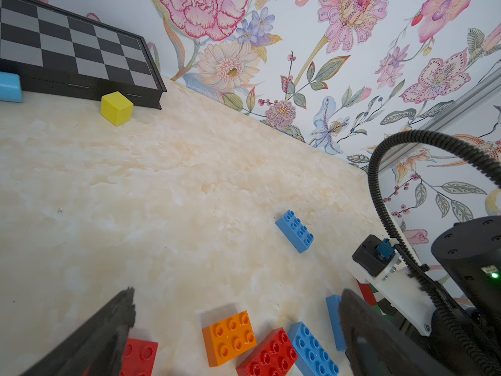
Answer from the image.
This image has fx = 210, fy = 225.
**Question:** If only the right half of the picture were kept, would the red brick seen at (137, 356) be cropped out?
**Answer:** yes

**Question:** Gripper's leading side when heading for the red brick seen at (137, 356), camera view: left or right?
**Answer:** left

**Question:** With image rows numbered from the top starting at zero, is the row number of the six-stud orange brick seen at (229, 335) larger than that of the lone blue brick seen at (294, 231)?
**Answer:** yes

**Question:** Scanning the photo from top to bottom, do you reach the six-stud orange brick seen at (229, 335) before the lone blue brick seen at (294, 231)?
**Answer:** no

